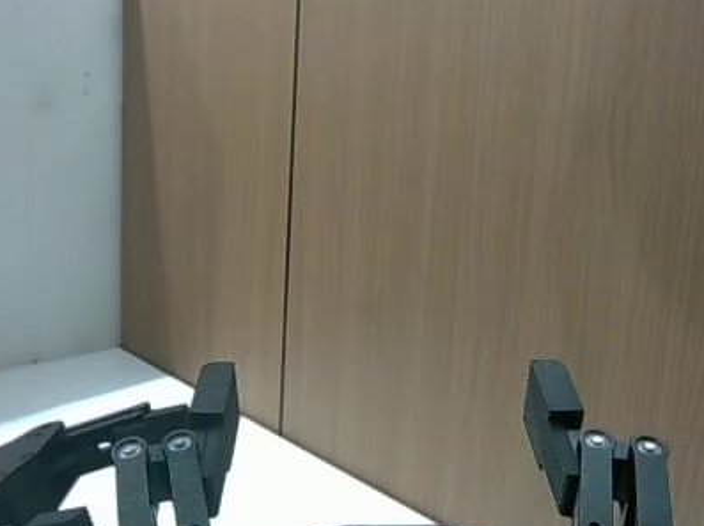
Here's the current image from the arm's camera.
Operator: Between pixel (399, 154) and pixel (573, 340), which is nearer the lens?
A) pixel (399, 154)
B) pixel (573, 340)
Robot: B) pixel (573, 340)
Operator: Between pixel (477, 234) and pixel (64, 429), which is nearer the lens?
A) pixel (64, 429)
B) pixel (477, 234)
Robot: A) pixel (64, 429)
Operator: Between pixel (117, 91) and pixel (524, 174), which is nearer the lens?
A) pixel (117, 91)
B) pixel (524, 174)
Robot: B) pixel (524, 174)
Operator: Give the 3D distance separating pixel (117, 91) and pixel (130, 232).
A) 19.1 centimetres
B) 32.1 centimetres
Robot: A) 19.1 centimetres
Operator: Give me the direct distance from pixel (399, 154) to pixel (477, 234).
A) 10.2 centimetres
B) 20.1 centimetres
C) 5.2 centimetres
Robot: A) 10.2 centimetres
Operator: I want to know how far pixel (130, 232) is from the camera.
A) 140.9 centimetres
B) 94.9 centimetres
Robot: B) 94.9 centimetres
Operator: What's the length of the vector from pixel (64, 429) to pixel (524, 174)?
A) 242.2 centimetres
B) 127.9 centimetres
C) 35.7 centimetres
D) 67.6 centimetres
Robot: C) 35.7 centimetres
